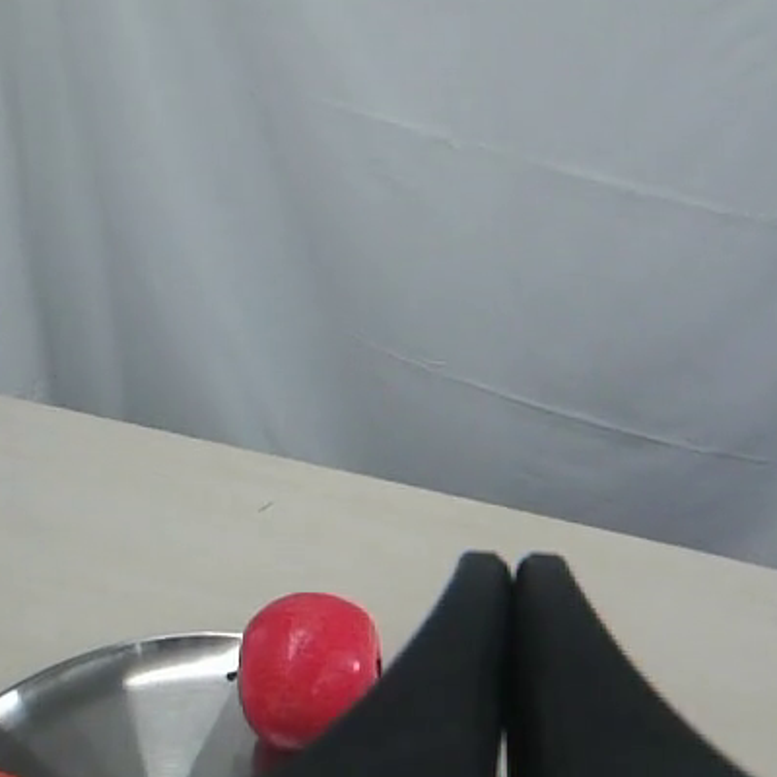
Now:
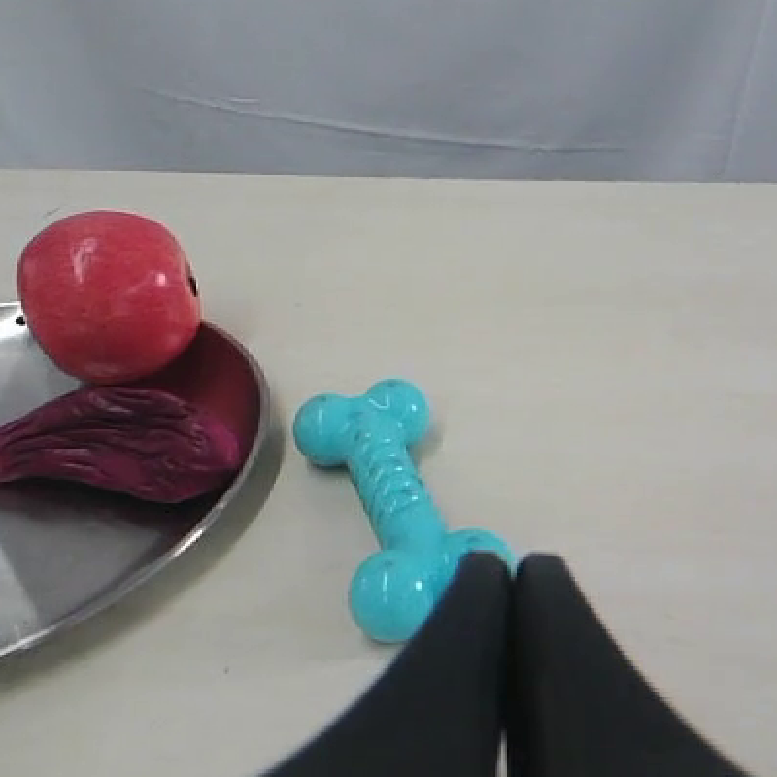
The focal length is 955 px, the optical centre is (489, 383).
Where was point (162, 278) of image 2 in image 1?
[356, 665]
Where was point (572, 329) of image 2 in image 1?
hidden
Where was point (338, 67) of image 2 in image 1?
[523, 356]
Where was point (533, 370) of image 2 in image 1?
out of view
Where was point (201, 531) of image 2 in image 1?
out of view
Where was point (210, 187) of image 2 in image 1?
[399, 500]
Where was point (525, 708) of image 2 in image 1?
on the gripper
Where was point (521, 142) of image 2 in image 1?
[680, 442]
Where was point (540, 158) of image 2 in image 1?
[697, 458]
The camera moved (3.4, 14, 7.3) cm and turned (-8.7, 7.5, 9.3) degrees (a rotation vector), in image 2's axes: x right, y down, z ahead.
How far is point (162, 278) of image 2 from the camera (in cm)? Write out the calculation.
Match in image 1: (356, 665)
Lens distortion: small
Corrected for the turn = (356, 665) rotated by (8.7, -7.5, -9.3) degrees = (268, 546)
Shift in y = 546 - 278 = 268 px
Pixels from centre = 546 - 383 = 163 px
Depth = (focal length * move down - pixels from centre * move ahead) / shift = (955 * 14 - 163 * 7.3) / 268 = (13370 - 1189.9) / 268 = 12180.1 / 268 = 45.4 cm
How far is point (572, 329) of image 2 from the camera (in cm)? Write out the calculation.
Match in image 1: hidden, so can't triangulate
Depth by eye ~ 52.4 cm
